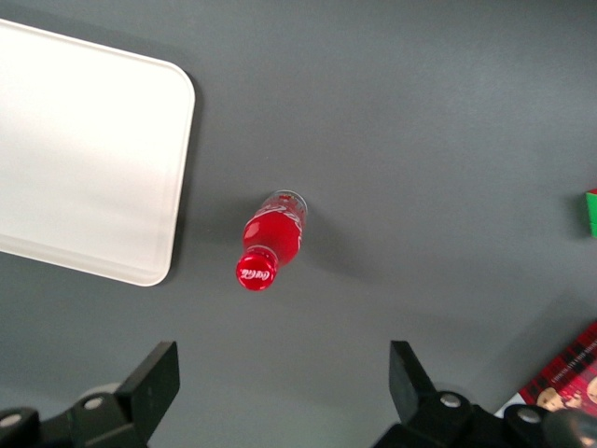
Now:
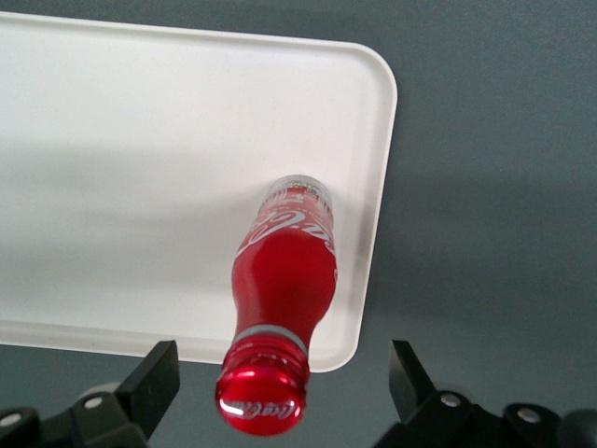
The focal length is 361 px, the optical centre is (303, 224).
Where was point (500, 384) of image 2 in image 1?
[277, 321]
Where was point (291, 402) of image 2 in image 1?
moved
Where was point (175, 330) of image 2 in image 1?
[47, 240]
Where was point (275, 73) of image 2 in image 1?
[126, 72]
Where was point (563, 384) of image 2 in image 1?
[322, 327]
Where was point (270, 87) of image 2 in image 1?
[122, 80]
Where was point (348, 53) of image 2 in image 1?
[169, 67]
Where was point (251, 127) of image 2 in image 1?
[109, 104]
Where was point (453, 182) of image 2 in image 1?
[237, 160]
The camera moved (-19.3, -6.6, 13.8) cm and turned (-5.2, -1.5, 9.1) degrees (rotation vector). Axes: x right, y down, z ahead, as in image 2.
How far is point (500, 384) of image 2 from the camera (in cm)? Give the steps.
In image 1: (277, 321)
Lens distortion: small
Corrected for the turn = (277, 321) rotated by (5.2, 1.5, -9.1) degrees = (300, 289)
Parallax in x = 300 − 500 = -200 px
Pixels from centre = 300 − 303 = -3 px
Depth = (focal length × move right − pixels from centre × move ahead) ÷ parallax = (361 × (-19.3) − (-3) × 13.8) ÷ (-200) = (-6967.3 − (-41.4)) ÷ (-200) = -6925.9 ÷ (-200) = 34.6 cm
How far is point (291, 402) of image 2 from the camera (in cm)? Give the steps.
In image 1: it moved, so can't triangulate
Depth ≈ 11.0 cm
